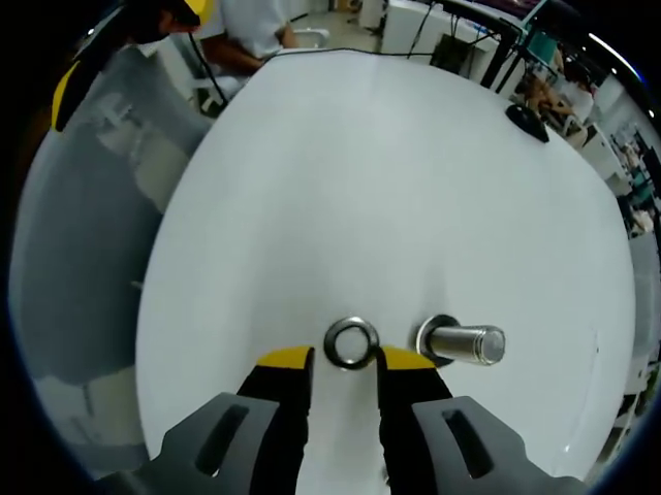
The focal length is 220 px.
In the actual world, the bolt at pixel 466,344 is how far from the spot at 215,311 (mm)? About 154 mm, straight-line.
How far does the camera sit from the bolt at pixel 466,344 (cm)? 8.0 cm or so.
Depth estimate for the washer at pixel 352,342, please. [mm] Estimated at 131 mm.
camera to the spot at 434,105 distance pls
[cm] Its depth is about 21.3 cm.
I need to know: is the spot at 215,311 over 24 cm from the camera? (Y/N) N.
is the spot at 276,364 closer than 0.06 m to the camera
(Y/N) N.
